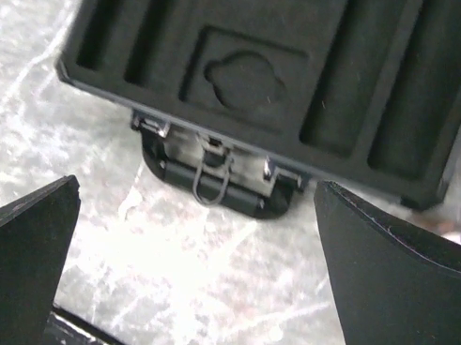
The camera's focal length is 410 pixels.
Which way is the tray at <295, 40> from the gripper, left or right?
Hmm, right.
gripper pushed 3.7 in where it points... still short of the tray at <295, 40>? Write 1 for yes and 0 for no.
1
